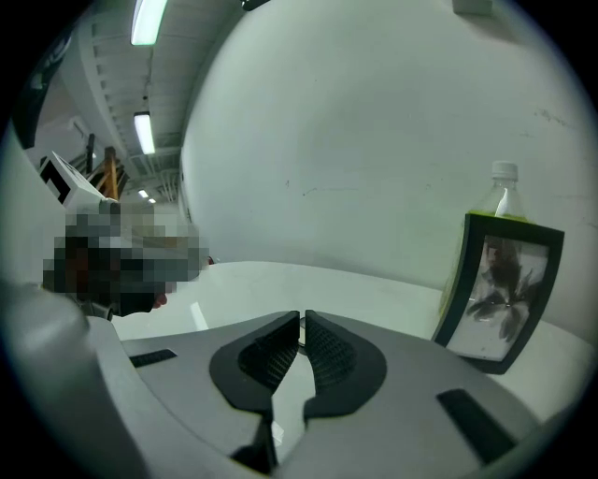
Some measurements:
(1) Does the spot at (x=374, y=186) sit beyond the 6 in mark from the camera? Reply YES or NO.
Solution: YES.
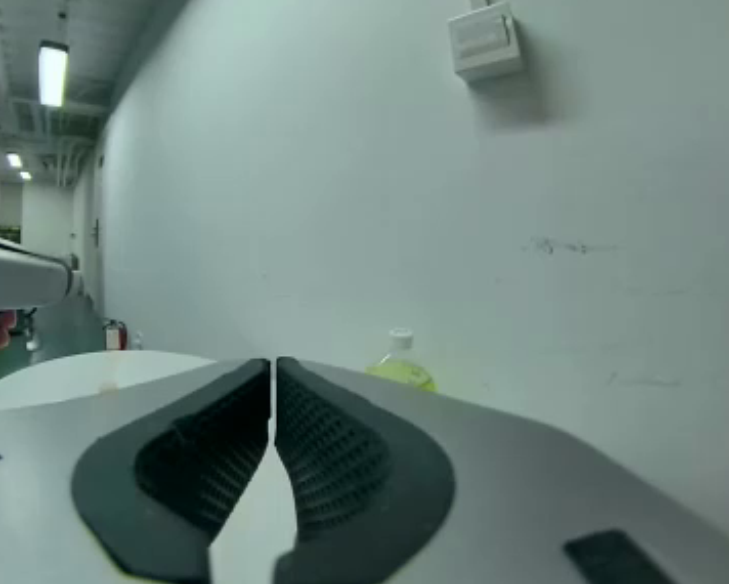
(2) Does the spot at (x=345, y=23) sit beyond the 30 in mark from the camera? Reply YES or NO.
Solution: NO.
